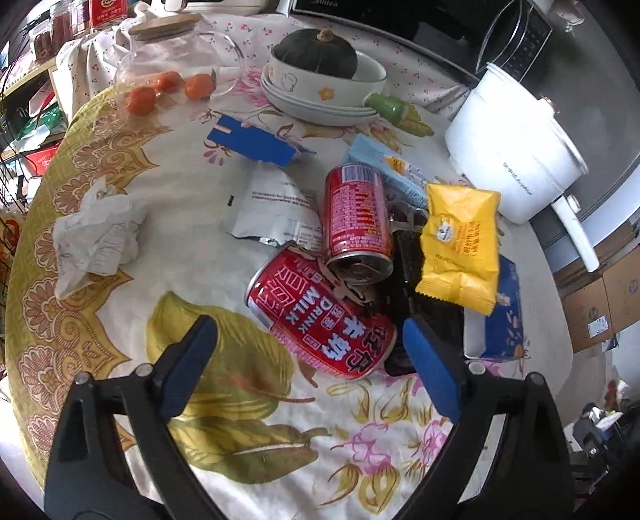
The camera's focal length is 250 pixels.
Estimate the distance between the camera and the point at (129, 298). [inches] Digits only. 5.5
How far away from the viewer does the red milk can near (320, 320) sit? [inches] Digits only. 4.8
closest to cam between the point at (438, 81) and the point at (139, 217)? point at (139, 217)
What's the distance to the point at (327, 59) from the camera position? [inches] Digits only. 8.2
Tell me the distance from the viewpoint to the point at (388, 102). [inches] Digits only. 8.6
For the point at (411, 373) and the point at (427, 84), whose distance to the camera is larger? point at (427, 84)
Estimate, in the real 3D scene, the distance from the red milk can near (320, 320) to the point at (129, 298). [inches] Digits only. 5.4
